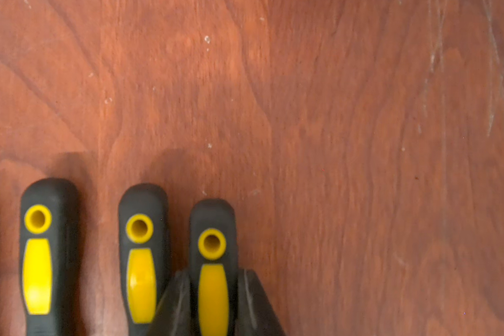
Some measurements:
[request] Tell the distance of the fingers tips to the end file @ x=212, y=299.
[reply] about 1.2 centimetres
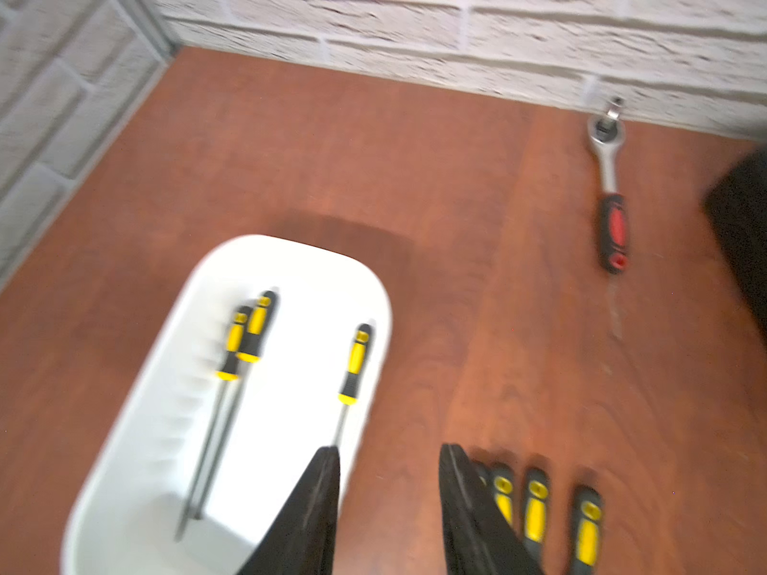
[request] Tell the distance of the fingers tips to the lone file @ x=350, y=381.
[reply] about 17.0 centimetres
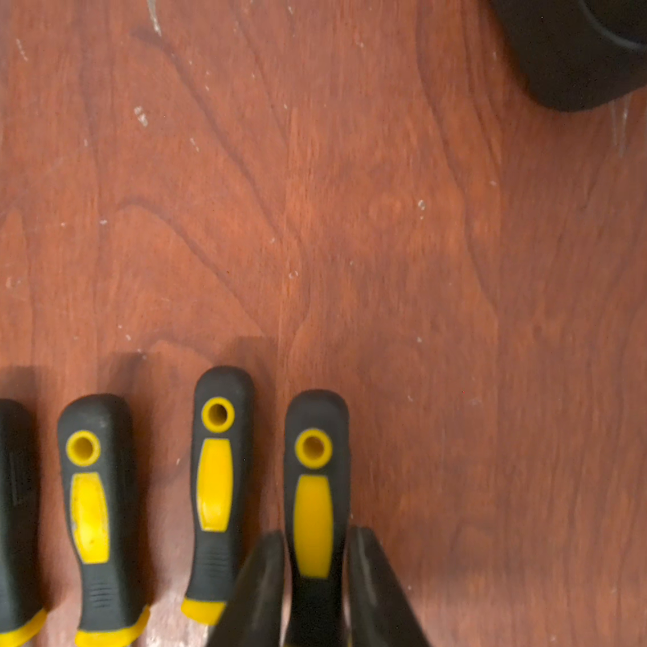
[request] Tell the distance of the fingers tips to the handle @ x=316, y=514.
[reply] about 1.6 centimetres
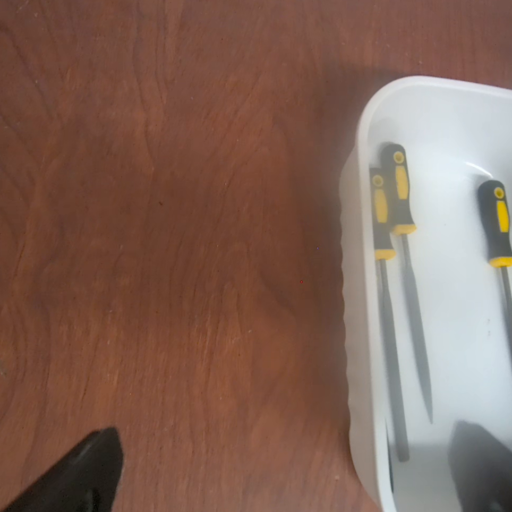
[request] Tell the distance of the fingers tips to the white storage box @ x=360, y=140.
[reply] about 15.8 centimetres
